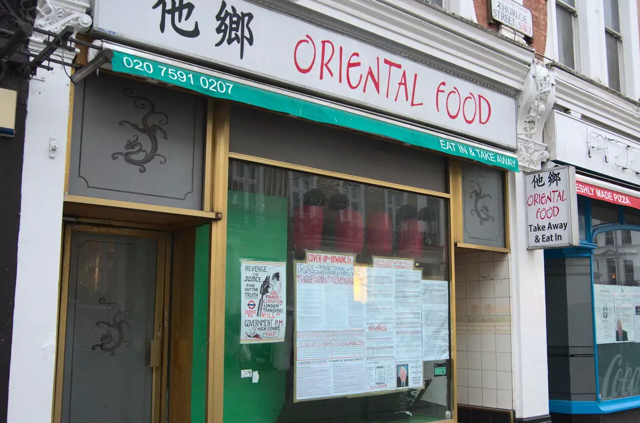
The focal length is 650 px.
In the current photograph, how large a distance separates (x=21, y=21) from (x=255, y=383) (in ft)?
11.3

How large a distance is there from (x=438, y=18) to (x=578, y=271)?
4.34 m

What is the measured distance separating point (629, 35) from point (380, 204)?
7257 mm

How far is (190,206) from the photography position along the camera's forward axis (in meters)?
5.63

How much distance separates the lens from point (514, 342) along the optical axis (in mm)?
7994

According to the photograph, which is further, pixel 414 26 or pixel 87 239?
pixel 414 26

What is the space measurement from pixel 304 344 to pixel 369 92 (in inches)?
105

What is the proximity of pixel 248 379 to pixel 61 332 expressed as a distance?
1637 mm

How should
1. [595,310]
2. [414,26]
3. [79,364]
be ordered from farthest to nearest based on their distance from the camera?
[595,310] → [414,26] → [79,364]

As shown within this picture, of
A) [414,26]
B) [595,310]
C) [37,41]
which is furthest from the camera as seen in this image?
[595,310]

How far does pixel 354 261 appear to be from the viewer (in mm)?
6745

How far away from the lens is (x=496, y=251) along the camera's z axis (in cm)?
811

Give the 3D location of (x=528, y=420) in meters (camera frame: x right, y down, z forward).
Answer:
(2.55, 2.57, 7.83)

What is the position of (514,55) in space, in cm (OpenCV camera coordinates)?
(251, -200, 834)

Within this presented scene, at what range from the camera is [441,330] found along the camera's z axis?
24.5ft

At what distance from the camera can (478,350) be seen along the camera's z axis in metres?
8.39

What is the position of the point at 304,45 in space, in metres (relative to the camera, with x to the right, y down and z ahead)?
(-0.15, -1.59, 6.31)

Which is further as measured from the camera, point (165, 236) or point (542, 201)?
point (542, 201)

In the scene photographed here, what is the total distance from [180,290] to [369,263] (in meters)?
1.97

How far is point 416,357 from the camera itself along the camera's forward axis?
716 centimetres

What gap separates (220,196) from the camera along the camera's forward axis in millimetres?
5717

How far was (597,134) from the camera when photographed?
966 centimetres

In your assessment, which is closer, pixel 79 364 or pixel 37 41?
pixel 37 41
